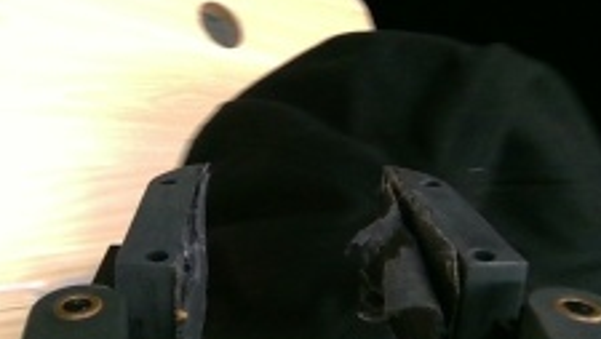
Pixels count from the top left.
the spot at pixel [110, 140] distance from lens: 16 inches
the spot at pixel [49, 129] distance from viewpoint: 15 inches
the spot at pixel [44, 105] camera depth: 15 inches
